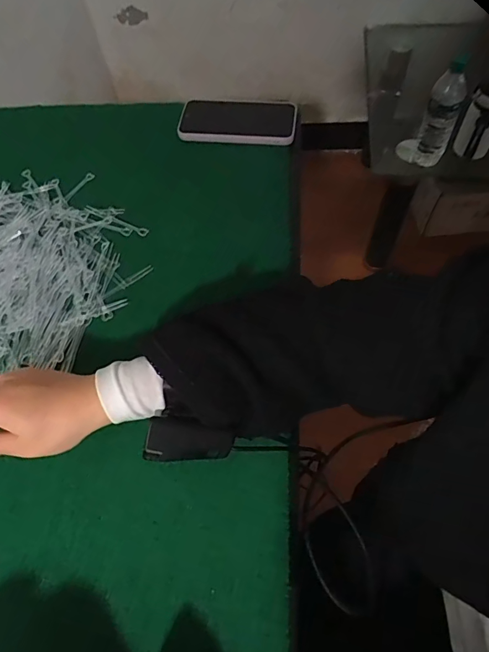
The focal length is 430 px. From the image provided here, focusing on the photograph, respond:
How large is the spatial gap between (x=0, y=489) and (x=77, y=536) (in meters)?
0.086

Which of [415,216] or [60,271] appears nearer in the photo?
[60,271]

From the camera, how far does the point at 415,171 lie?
98.5 centimetres

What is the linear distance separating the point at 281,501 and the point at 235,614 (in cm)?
8.8

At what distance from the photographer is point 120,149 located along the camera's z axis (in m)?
0.587

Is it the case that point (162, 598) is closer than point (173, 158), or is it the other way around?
point (162, 598)

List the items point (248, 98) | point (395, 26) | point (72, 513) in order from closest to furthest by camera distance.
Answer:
point (72, 513) → point (395, 26) → point (248, 98)

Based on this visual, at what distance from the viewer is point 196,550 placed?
349 mm

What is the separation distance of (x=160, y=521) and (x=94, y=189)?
483 mm

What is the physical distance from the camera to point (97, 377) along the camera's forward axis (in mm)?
358

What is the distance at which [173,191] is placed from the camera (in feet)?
2.029

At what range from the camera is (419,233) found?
4.421 ft

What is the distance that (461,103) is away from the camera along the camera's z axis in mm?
827

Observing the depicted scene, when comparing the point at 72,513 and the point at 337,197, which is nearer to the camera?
the point at 72,513

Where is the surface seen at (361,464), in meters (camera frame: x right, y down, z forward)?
(0.151, 0.178, 0.559)

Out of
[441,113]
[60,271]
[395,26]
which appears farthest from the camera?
[395,26]

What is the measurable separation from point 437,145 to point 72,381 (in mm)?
892

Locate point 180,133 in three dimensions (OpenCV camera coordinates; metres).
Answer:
(-0.086, -0.255, 0.574)

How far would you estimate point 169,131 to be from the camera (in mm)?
571

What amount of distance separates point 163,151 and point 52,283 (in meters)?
0.240

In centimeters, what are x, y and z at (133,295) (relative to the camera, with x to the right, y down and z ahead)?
(-12.1, -3.3, 47.0)

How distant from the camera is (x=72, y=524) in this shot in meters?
0.365

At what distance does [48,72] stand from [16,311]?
0.729 metres
